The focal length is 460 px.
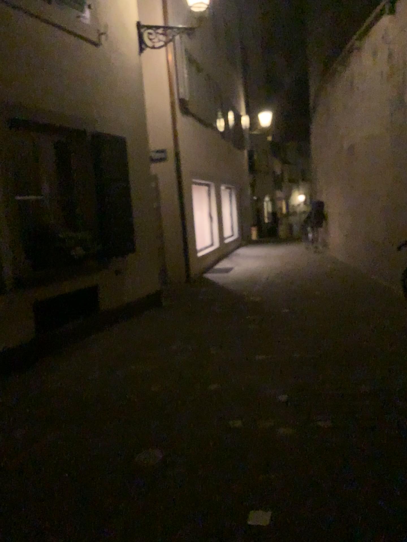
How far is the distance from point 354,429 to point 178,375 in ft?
5.66

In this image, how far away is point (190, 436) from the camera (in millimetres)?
3074

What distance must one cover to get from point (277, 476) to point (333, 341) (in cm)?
238

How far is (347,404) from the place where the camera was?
328cm

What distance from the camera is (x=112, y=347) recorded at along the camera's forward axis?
16.2 feet

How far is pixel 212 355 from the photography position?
15.2 ft

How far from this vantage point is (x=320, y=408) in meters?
3.25

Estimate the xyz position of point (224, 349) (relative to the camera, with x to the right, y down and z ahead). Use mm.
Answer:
(231, 882, 4793)

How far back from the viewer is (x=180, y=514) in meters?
2.30

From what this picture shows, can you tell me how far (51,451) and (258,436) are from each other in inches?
52.7

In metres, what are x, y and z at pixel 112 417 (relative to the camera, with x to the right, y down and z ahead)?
(-0.67, 1.12, 3.38)

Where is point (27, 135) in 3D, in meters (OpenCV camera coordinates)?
(-1.79, -1.32, 4.68)

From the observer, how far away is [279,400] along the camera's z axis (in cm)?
347

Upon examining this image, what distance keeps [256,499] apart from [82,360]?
8.83 ft

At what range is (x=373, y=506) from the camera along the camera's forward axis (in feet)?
7.34

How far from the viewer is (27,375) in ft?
13.9
